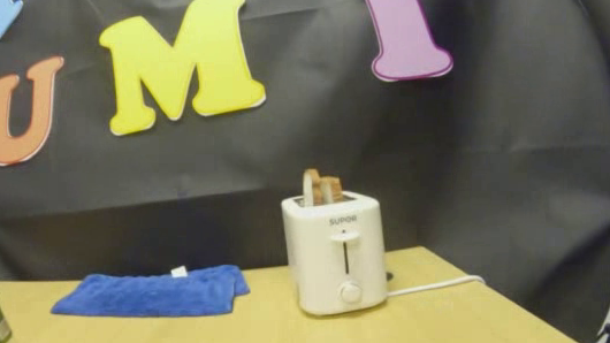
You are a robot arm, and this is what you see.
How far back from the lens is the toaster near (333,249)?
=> It's roughly 48 cm from the lens.
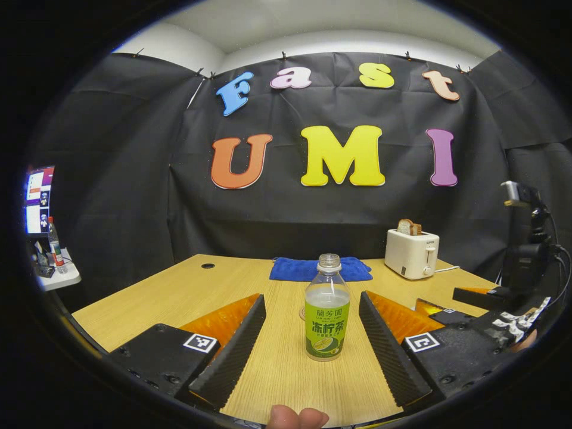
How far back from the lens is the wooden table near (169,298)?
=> It's roughly 37 cm from the lens.
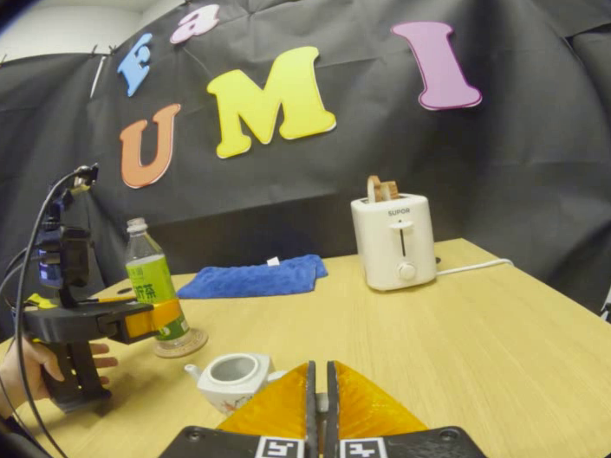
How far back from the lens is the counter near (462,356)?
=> It's roughly 24 cm from the lens.
